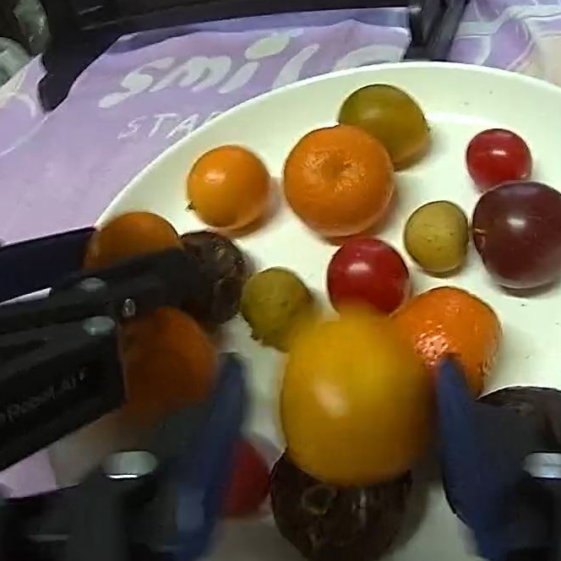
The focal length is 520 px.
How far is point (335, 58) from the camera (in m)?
0.320
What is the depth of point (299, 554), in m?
0.136
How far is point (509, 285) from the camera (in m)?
0.179
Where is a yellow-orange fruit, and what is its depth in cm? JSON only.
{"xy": [353, 403], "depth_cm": 10.0}
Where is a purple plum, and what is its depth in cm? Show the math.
Position in the image: (524, 236)
Edges: (525, 178), (525, 291)
Span in the image = 291 − 178 = 113 px
Actual span ≈ 3.9 cm
Distance from the camera = focal length × actual span ÷ span in the image = 520 × 3.9 ÷ 113 = 17.9 cm
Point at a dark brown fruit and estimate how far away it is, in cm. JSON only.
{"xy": [336, 521], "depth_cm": 12.3}
